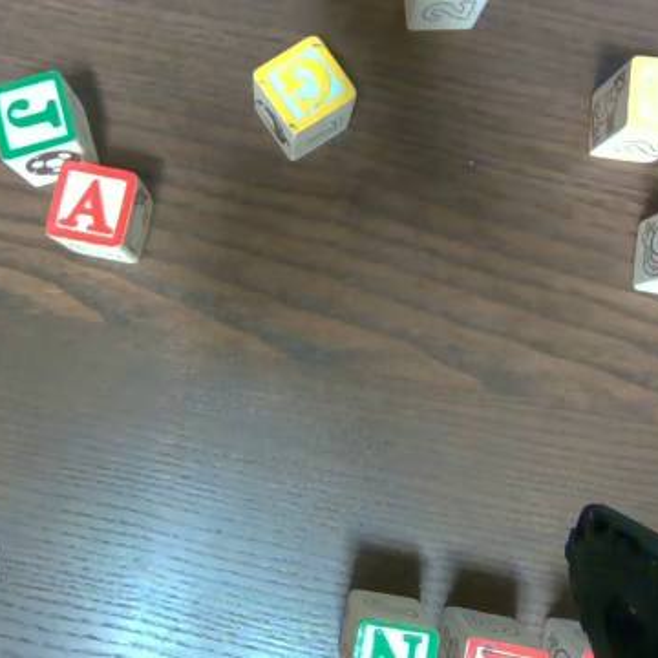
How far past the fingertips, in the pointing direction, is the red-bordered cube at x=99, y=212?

14.8 cm

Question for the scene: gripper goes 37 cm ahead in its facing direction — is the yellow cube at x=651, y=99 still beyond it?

no

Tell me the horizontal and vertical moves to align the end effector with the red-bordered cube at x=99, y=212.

left: 6.6 cm, up: 1.4 cm

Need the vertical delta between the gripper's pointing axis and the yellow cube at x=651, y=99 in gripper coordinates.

up: 5.2 cm

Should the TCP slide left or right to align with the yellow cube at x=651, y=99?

right

